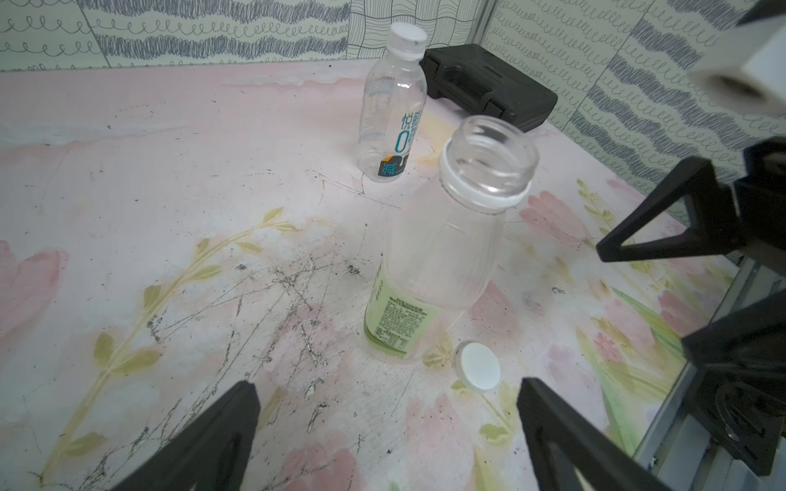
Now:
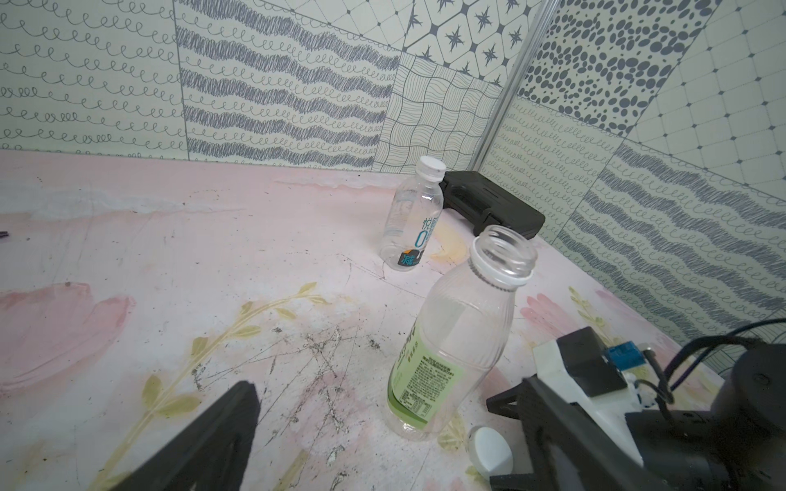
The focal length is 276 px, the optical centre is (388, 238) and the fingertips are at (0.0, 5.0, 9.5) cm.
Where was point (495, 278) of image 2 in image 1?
[473, 201]
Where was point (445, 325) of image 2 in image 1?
[414, 261]
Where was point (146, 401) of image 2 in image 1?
[100, 361]
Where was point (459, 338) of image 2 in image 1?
[431, 276]
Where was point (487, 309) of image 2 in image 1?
[464, 241]
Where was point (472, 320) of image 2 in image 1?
[446, 255]
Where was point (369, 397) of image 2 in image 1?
[348, 326]
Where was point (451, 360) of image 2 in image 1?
[422, 301]
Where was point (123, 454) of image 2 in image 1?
[83, 417]
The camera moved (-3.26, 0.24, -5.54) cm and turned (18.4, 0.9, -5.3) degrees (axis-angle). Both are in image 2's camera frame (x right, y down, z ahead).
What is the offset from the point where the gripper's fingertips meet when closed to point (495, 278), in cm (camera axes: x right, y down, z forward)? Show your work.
Match in image 1: (473, 201)
Lens distortion: small
Corrected for the turn = (473, 201) rotated by (-18.4, -0.9, 5.3) degrees = (468, 298)
Disparity in x = 468 - 495 = -27 px
Pixels from centre = 468 - 388 = 80 px
Depth = (focal length * move right - pixels from centre * move ahead) / disparity = (276 * (-3.26) - 80 * (-5.54)) / (-27) = (-899.76 - (-443.2)) / (-27) = -456.56 / (-27) = 16.9 cm
Right of the camera ~ 6.6 cm
Down from the camera ~ 2.3 cm
From the fingertips = (right, down, depth) - fingertips = (6.6, 2.3, 16.9) - (0.0, 5.0, 9.5) = (6.6, -2.7, 7.4) cm
Would closing now pinch that exact spot? no
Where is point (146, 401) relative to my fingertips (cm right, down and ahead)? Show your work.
Match in image 1: (100, 361)
Lens distortion: small
Corrected for the turn = (100, 361) rotated by (-18.4, -0.9, 5.3) degrees = (9, 456)
Disparity in x = 9 - 146 = -137 px
Pixels from centre = 9 - 388 = -379 px
Depth = (focal length * move right - pixels from centre * move ahead) / disparity = (276 * (-3.26) - (-379) * (-5.54)) / (-137) = (-899.76 - 2099.66) / (-137) = -2999.42 / (-137) = 21.9 cm
Right of the camera ~ -19.2 cm
Down from the camera ~ 12.2 cm
From the fingertips = (right, down, depth) - fingertips = (-19.2, 12.2, 21.9) - (0.0, 5.0, 9.5) = (-19.2, 7.2, 12.4) cm
Would closing now pinch that exact spot? no
